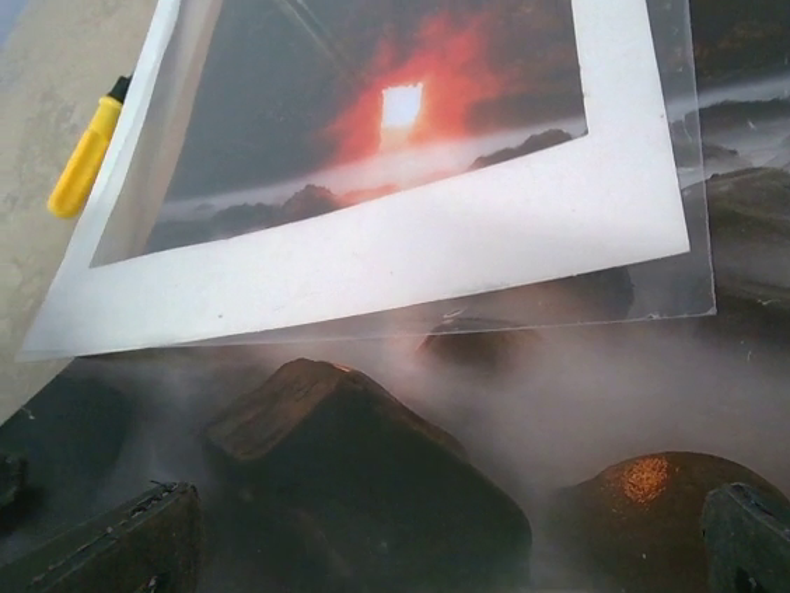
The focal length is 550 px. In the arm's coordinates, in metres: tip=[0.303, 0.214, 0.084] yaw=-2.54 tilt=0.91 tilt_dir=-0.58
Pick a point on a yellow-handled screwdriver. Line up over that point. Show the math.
Yellow-handled screwdriver: at (66, 202)
Going straight down, the gripper lands at: (563, 524)
Gap right in the image ≈ -0.301 m
Gap up in the image ≈ 0.189 m
Image right, in the arm's axes = (cos(yaw), sin(yaw)) = (cos(-2.54), sin(-2.54)) = (-0.824, -0.566)
Image up, in the arm's axes = (-sin(yaw), cos(yaw)) = (0.566, -0.824)
Move = gap right × image right + gap up × image up = -0.301 × (-0.824, -0.566) + 0.189 × (0.566, -0.824) = (0.355, 0.015) m
New position = tip + move = (0.303, 0.214) + (0.355, 0.015) = (0.658, 0.229) m
Distance to move = √(0.355² + 0.015²) = 0.355 m
Already lined up (within 0.02 m)? 0.355 ≥ 0.02, so no
